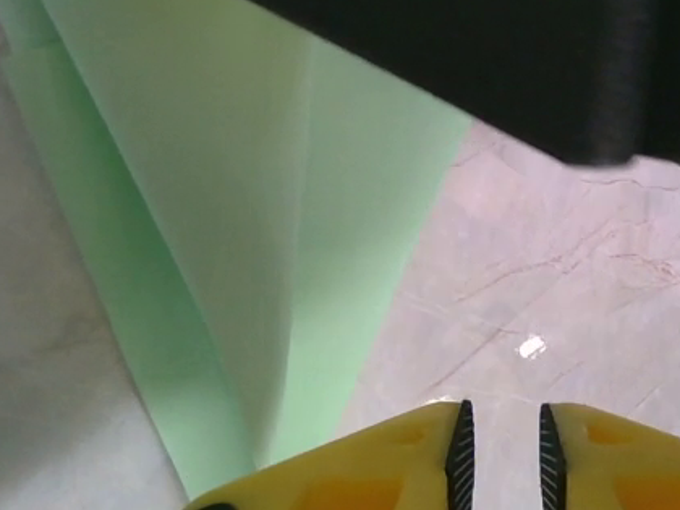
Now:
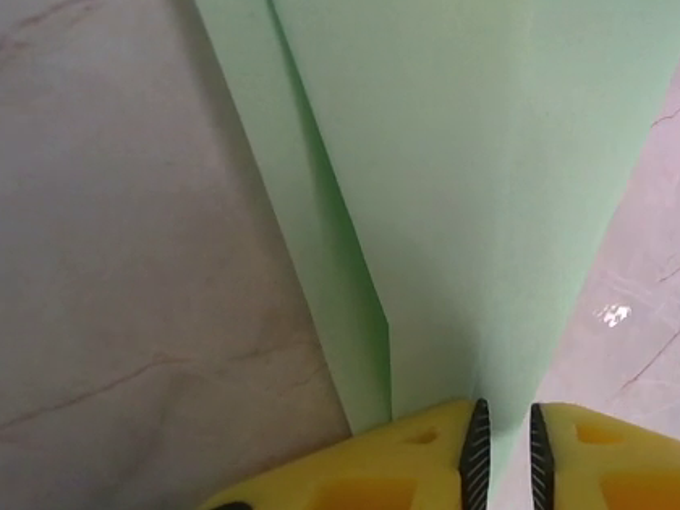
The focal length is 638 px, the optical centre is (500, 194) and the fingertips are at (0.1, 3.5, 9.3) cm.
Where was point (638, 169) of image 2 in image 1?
[428, 207]
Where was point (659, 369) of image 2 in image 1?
[463, 377]
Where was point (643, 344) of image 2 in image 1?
[443, 354]
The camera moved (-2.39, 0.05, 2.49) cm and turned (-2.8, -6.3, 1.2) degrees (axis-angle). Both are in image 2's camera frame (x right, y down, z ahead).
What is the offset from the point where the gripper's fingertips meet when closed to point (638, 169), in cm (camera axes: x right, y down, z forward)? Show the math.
In image 1: (428, 207)
Lens distortion: small
Without the rotation = (428, 207) rotated by (2.8, 6.3, -1.2) degrees = (498, 177)
Parallax in x = 498 − 638 = -140 px
Pixels from centre = 498 − 500 = -2 px
Depth = (focal length × move right − pixels from centre × move ahead) / parallax = (638 × (-2.39) − (-2) × 2.49) / (-140) = (-1524.82 − (-4.98)) / (-140) = -1519.84 / (-140) = 10.9 cm
Right of the camera = (x − centre x) × depth / focal length = (638 − 500) × 10.9 / 638 = 2.4 cm
Down from the camera = (y − centre y) × depth / focal length = (169 − 194) × 10.9 / 638 = -0.4 cm
From the fingertips = (right, down, depth) − fingertips = (2.4, -0.4, 10.9) − (0.1, 3.5, 9.3) = (2.3, -3.9, 1.6) cm
Between the fingers? no
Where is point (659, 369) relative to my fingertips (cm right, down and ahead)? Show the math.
In image 1: (463, 377)
Lens distortion: small
Without the rotation = (463, 377) rotated by (2.8, 6.3, -1.2) degrees = (537, 344)
Parallax in x = 537 − 659 = -122 px
Pixels from centre = 537 − 500 = 37 px
Depth = (focal length × move right − pixels from centre × move ahead) / parallax = (638 × (-2.39) − 37 × 2.49) / (-122) = (-1524.82 − 92.13) / (-122) = -1616.95 / (-122) = 13.3 cm
Right of the camera = (x − centre x) × depth / focal length = (659 − 500) × 13.3 / 638 = 3.3 cm
Down from the camera = (y − centre y) × depth / focal length = (369 − 194) × 13.3 / 638 = 3.6 cm
From the fingertips = (right, down, depth) − fingertips = (3.3, 3.6, 13.3) − (0.1, 3.5, 9.3) = (3.2, 0.1, 4.0) cm
Between the fingers? no
